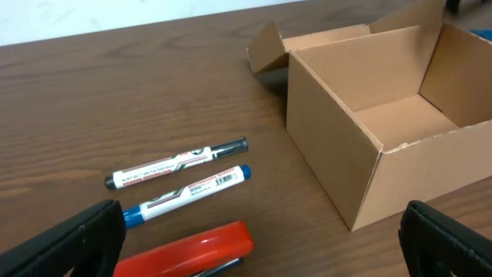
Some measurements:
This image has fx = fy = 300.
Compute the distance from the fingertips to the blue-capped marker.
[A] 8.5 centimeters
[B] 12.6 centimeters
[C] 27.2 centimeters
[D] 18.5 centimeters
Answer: D
